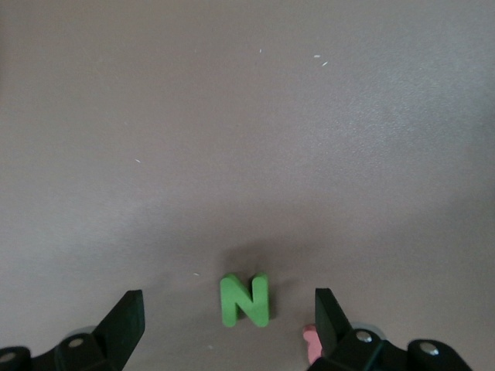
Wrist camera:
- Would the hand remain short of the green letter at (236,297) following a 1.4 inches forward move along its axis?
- No
